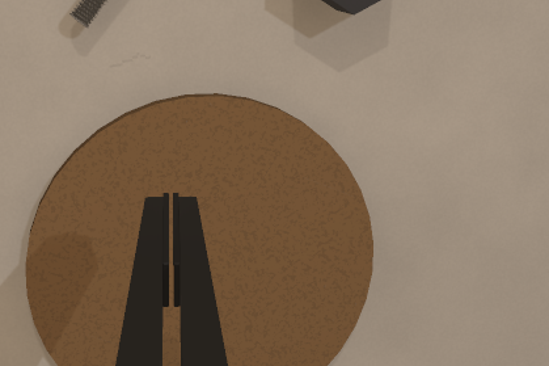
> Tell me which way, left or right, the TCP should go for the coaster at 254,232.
right
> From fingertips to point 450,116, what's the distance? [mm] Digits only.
94
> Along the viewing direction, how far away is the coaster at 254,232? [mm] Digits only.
211
